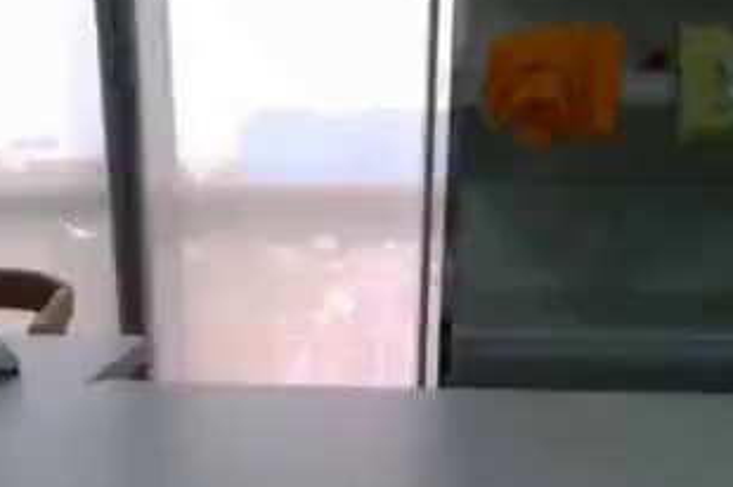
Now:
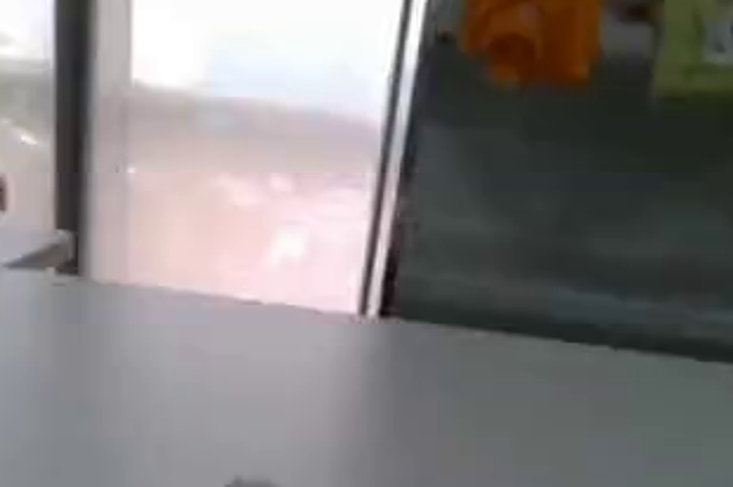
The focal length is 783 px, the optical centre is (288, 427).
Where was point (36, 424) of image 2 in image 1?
out of view
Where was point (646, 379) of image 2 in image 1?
[704, 423]
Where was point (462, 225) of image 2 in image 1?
[509, 277]
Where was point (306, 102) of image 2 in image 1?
[345, 179]
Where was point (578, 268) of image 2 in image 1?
[630, 307]
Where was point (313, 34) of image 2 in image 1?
[345, 116]
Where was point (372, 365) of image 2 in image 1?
[437, 439]
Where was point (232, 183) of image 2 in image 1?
[283, 262]
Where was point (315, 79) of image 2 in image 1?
[352, 156]
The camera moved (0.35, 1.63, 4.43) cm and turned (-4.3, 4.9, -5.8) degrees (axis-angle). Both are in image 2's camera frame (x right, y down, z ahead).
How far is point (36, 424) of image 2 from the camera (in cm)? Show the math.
In image 1: out of view, so can't triangulate
Estimated depth ~ 38.2 cm
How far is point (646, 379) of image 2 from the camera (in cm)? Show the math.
In image 1: (704, 423)
Lens distortion: small
With the camera's turn undone = (704, 423) rotated by (4.3, -4.9, 5.8) degrees = (623, 403)
Parallax in y = 403 - 379 = 24 px
Pixels from centre = 403 - 427 = -24 px
Depth = (focal length * move down - pixels from centre * move ahead) / parallax = (783 * 1.63 - (-24) * 4.43) / 24 = (1276.29 - (-106.32)) / 24 = 1382.61 / 24 = 57.6 cm
